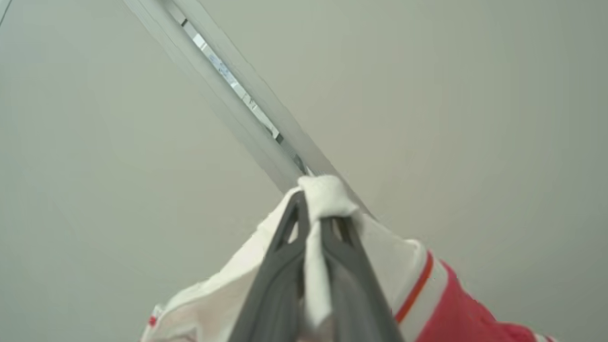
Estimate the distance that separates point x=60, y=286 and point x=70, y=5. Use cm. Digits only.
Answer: 53.2
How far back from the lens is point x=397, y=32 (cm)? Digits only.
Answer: 40.0
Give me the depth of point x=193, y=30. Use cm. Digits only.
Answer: 47.3
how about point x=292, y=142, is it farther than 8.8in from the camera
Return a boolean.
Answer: true
